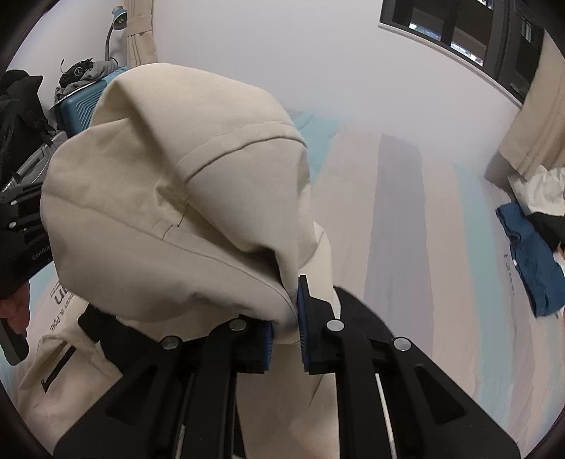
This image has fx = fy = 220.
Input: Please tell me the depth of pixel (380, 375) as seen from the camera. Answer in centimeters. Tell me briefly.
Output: In camera coordinates, pixel (380, 375) has a depth of 6.2 cm.
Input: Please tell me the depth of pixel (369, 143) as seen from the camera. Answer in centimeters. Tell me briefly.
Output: In camera coordinates, pixel (369, 143) has a depth of 61.0 cm.
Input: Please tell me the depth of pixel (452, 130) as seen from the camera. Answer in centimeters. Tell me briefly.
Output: In camera coordinates, pixel (452, 130) has a depth of 58.1 cm.
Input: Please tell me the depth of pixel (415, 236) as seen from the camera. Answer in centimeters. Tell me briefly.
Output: In camera coordinates, pixel (415, 236) has a depth of 41.6 cm.
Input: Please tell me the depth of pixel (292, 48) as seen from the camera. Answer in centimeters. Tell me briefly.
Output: In camera coordinates, pixel (292, 48) has a depth of 56.9 cm.
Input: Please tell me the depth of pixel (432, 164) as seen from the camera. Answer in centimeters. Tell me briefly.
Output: In camera coordinates, pixel (432, 164) has a depth of 59.3 cm.
